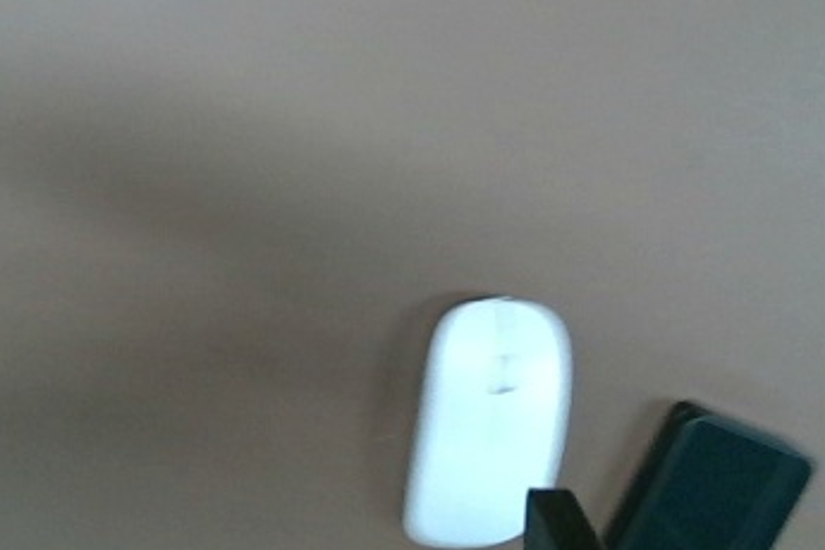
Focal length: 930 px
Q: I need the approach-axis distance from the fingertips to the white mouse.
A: About 8.5 in
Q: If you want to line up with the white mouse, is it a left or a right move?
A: Right
